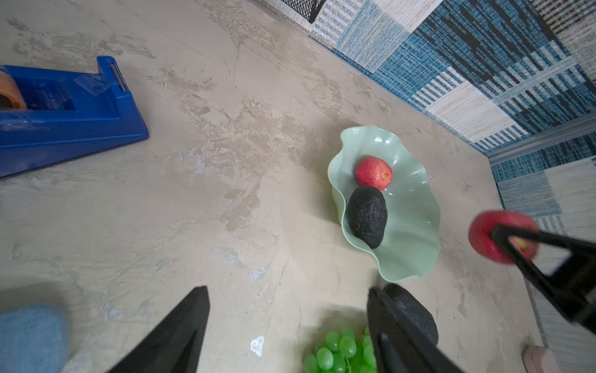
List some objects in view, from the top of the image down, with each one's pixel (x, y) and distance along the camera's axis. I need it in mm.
black avocado: [366, 212]; 297 mm
light green bowl: [409, 246]; 337 mm
black avocado: [415, 312]; 285 mm
green grape bunch: [341, 352]; 236 mm

